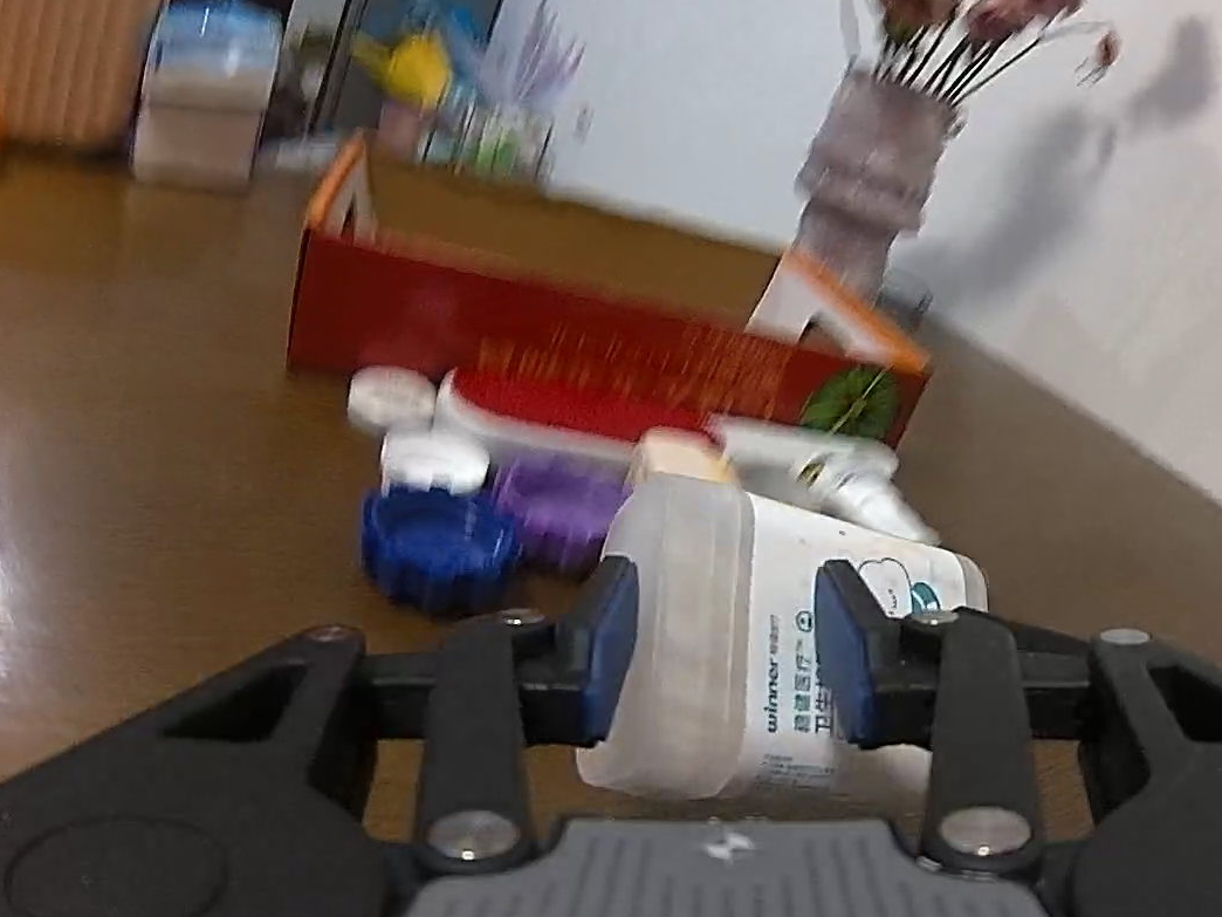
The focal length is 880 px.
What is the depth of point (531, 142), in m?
2.21
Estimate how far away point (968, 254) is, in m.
1.01
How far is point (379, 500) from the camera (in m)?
0.26
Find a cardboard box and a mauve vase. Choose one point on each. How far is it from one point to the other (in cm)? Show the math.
Cardboard box: at (433, 273), depth ≈ 36.9 cm
Mauve vase: at (869, 172), depth ≈ 82.7 cm
Gap across the image ≈ 29.9 cm
Depth gap = 82.7 - 36.9 = 45.8 cm
Total distance = sqrt(gap across the image^2 + depth gap^2) = sqrt(29.9^2 + 45.8^2) = 54.7 cm
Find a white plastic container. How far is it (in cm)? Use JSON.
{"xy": [726, 711], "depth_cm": 14.3}
